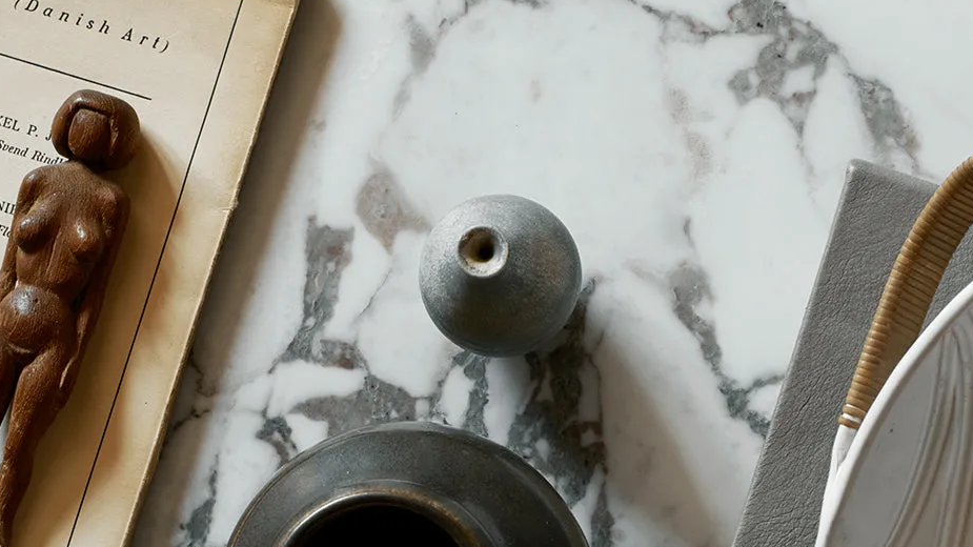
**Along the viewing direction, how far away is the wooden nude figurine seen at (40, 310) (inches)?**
17.5

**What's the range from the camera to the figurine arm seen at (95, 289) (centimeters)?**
45.2

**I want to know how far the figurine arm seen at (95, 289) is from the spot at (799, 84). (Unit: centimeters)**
18.8

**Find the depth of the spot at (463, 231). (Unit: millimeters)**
419

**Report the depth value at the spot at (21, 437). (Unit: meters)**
0.447

